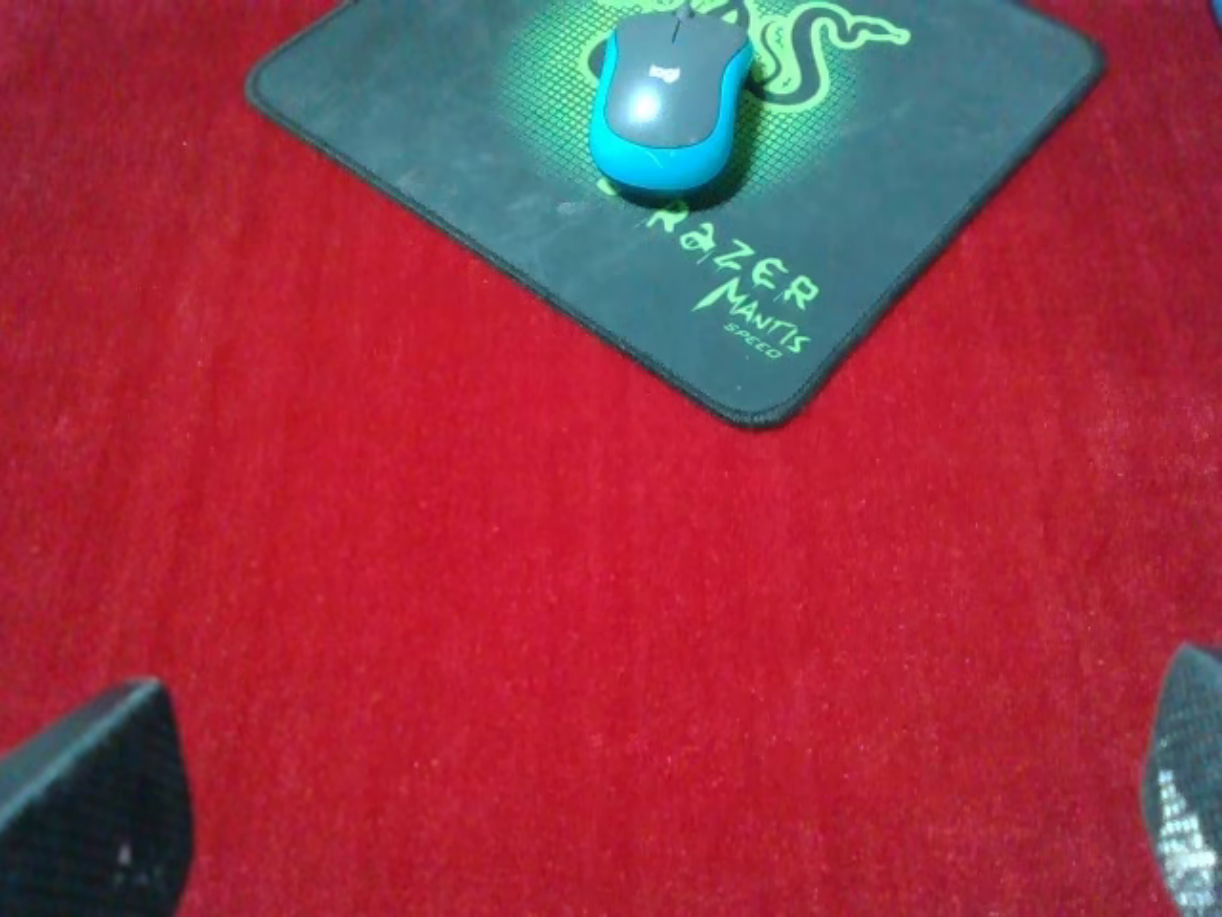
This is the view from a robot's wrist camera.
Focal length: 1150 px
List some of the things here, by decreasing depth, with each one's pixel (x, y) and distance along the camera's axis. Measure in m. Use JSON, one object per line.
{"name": "black mouse pad", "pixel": [869, 132], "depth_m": 0.462}
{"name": "blue computer mouse", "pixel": [665, 115], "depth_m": 0.425}

